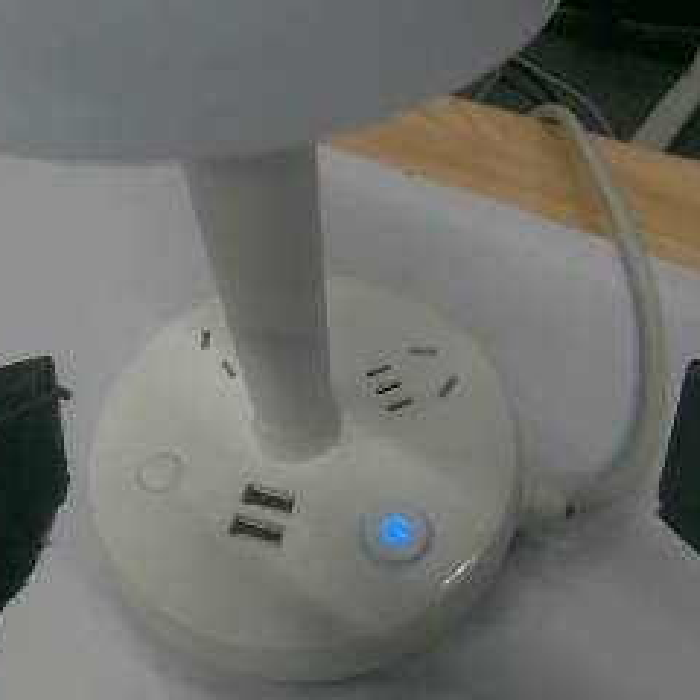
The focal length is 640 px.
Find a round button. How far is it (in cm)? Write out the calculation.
Location: (395, 523)
Opposite edges: (363, 532), (430, 532)
Span in the image = 430 - 363 = 67 px
True span ≈ 1.6 cm
Distance from the camera = focal length · true span / span in the image = 640 · 1.6 / 67 = 15.3 cm
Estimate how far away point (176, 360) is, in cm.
19.1
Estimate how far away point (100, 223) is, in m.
0.28
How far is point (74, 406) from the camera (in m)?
0.22
